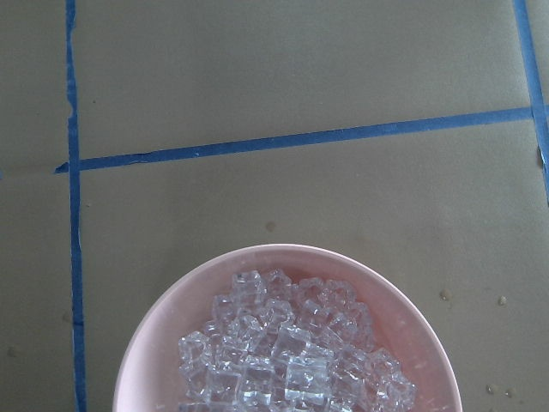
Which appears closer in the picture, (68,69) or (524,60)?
(524,60)

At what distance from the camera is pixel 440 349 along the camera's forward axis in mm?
222

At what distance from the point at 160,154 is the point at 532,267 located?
32.6 cm

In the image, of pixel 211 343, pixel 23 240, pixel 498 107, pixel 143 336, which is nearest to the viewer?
pixel 143 336

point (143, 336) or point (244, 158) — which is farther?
point (244, 158)

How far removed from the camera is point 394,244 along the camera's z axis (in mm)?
330

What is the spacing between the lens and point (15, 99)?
1.223ft

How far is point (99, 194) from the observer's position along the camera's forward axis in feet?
1.167

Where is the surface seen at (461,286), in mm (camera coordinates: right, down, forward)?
(150, 66, 322)

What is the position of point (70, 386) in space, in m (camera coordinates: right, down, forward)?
(-0.176, 0.156, 0.339)

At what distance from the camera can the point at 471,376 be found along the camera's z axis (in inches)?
12.33

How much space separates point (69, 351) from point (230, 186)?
0.652 feet

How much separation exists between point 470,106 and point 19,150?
406 millimetres

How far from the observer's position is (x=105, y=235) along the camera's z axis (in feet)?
1.152

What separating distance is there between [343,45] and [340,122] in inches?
2.74

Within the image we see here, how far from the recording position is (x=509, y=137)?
1.086ft

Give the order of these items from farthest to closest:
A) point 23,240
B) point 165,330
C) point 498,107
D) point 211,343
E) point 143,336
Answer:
1. point 23,240
2. point 498,107
3. point 211,343
4. point 165,330
5. point 143,336

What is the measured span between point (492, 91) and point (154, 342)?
1.089ft

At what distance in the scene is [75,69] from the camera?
37.1cm

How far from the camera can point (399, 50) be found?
0.347 m

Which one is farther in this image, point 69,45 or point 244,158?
point 69,45

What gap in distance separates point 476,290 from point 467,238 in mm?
42

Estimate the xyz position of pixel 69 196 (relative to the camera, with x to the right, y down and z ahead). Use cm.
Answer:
(-18.6, -0.8, 35.8)
